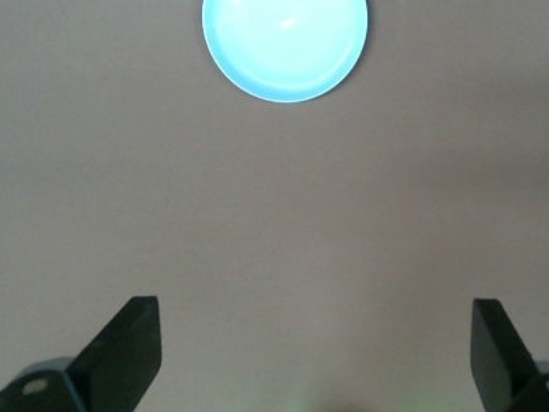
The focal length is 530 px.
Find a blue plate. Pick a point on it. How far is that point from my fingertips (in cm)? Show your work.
Where the fingertips would meet: at (315, 328), depth ≈ 16.4 cm
Blue plate: at (287, 17), depth ≈ 59.8 cm
Ahead = object depth - fingertip depth = 59.8 - 16.4 = 43.4 cm
Right of the fingertips ≈ -5.9 cm
Down from the fingertips ≈ -18.8 cm
Total distance = sqrt(ahead^2 + right^2 + down^2) = sqrt(43.4^2 + (-5.9)^2 + (-18.8)^2) = 47.7 cm
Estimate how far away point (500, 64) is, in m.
0.598
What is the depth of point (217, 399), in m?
0.718
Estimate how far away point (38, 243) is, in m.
0.688
